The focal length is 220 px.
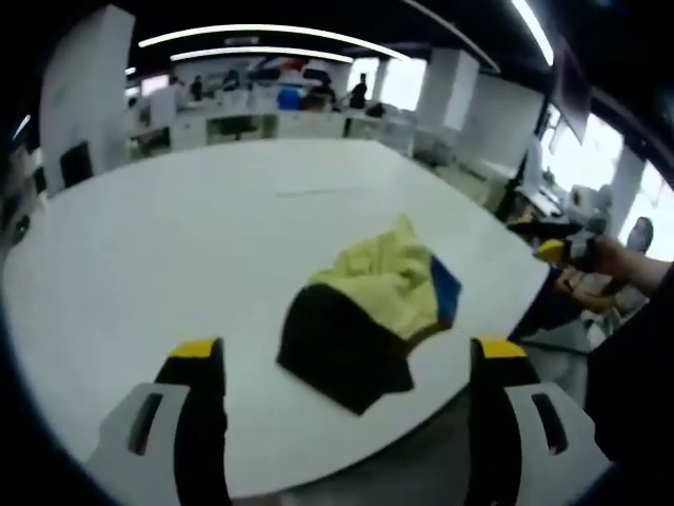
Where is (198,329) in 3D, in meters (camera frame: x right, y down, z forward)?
(-0.207, 0.116, 0.250)

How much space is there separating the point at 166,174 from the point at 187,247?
18.79 inches

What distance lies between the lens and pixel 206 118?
1.64 metres

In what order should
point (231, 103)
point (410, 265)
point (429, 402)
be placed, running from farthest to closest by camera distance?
point (231, 103) → point (410, 265) → point (429, 402)

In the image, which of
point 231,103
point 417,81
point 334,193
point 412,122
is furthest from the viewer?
point 417,81

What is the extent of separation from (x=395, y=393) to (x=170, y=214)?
0.59 metres

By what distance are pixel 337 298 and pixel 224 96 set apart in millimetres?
2392

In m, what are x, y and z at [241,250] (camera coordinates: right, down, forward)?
(-0.194, 0.007, 0.387)

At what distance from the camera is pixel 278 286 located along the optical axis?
343 millimetres

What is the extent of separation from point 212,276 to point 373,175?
0.65m

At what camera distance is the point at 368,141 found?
1251mm

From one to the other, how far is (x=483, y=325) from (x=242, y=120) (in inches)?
135.10

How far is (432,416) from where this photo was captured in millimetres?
218

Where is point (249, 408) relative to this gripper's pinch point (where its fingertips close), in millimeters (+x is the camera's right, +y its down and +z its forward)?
(-109, 137, 67)

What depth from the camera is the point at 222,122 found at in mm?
2440

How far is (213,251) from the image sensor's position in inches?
14.58

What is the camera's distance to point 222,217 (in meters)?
0.45

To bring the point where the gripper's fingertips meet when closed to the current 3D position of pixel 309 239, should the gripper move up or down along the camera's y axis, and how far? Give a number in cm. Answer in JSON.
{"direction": "up", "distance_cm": 6.4}

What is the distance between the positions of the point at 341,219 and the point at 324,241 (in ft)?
0.32

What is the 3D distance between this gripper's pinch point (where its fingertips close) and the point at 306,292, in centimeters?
16.6

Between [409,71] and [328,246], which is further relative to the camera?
[409,71]

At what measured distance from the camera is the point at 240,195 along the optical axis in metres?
0.54

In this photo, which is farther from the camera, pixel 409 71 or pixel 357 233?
pixel 409 71

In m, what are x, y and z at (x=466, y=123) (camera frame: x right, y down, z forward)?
(2.864, -2.923, 4.195)

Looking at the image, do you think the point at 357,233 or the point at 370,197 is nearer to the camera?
the point at 357,233

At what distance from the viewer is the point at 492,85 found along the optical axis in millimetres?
3204

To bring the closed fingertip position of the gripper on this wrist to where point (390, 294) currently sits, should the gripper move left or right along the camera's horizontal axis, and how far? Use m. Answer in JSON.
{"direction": "right", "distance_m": 0.067}
